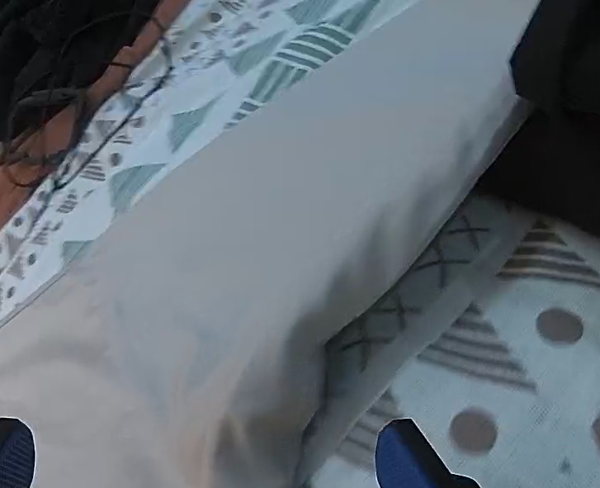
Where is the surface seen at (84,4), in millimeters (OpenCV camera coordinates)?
(-302, -362, 675)

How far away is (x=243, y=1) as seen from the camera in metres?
0.514

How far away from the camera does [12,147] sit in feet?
2.242

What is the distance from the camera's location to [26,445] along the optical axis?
3.70 inches

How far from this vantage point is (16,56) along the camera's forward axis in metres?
0.690

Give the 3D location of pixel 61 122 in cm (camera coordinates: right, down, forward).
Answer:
(-31.6, -17.0, 64.9)

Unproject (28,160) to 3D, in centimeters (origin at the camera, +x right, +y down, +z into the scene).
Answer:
(-36.7, -12.1, 65.0)

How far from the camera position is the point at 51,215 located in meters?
0.485

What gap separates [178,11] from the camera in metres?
0.648

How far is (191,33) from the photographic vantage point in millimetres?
548

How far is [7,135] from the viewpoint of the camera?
27.12 inches

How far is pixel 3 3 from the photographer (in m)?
0.742
